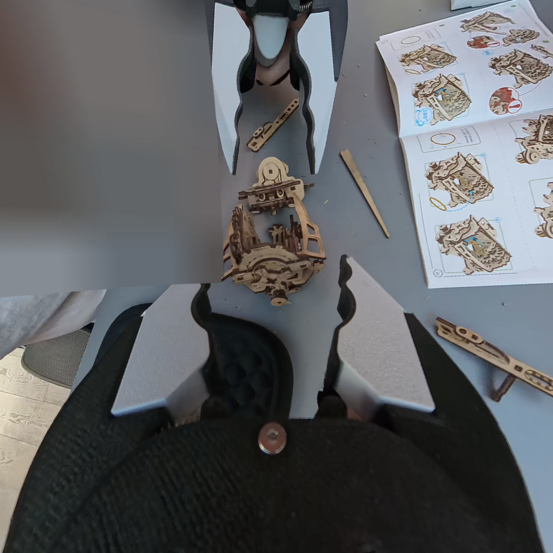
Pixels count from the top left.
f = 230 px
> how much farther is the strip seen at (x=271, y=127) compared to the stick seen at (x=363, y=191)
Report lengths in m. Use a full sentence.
In this image, the strip seen at (x=271, y=127) is behind the stick seen at (x=363, y=191) by roughly 0.049 metres.
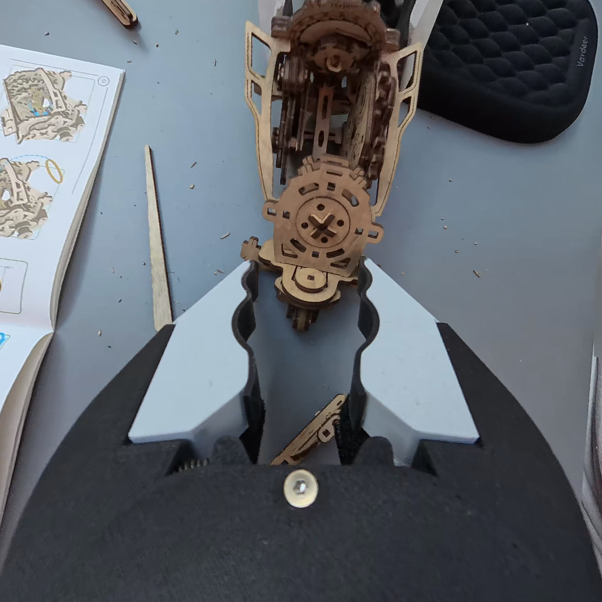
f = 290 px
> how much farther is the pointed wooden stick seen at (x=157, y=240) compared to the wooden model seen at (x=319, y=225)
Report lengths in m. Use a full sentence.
In this image, the pointed wooden stick seen at (x=157, y=240) is behind the wooden model seen at (x=319, y=225) by roughly 0.029 metres.
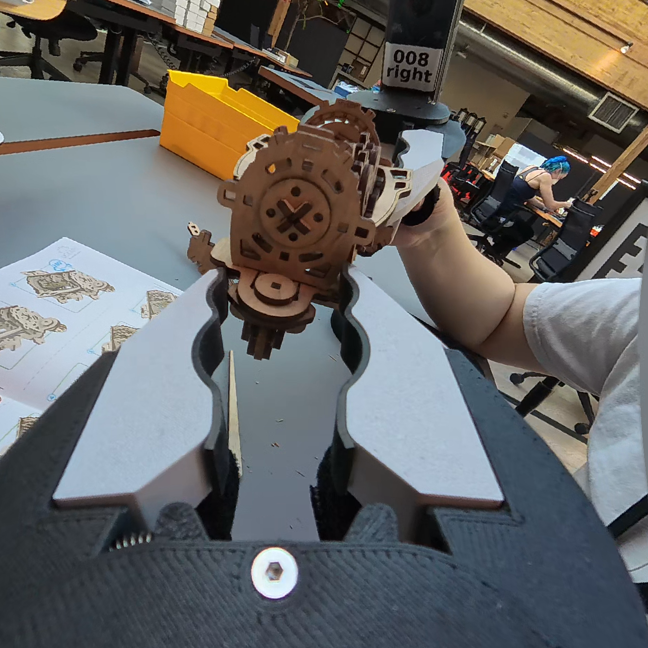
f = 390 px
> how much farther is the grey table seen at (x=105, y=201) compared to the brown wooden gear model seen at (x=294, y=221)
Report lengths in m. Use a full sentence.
In this image, the grey table seen at (x=105, y=201) is behind the brown wooden gear model seen at (x=294, y=221) by roughly 0.239 metres.
